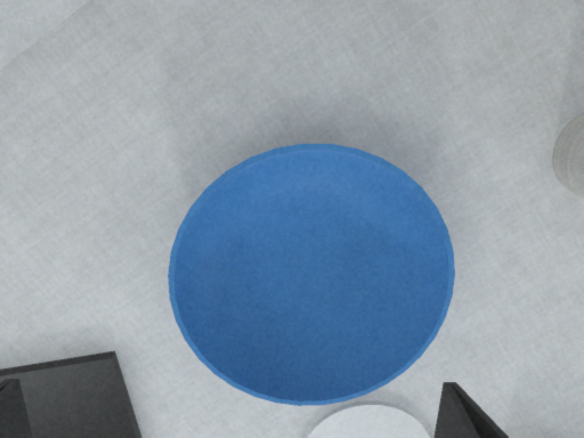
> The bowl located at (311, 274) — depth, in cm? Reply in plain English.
Close to 29.0 cm.
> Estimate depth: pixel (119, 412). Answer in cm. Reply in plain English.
Approximately 30.9 cm.
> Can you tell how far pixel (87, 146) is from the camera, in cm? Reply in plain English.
26.6 cm.
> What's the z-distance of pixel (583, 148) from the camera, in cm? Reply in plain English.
It's 24.6 cm away.
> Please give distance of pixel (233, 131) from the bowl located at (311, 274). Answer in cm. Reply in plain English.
The distance is about 9.3 cm.
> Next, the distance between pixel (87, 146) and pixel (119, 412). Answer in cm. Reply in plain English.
My estimate is 16.4 cm.
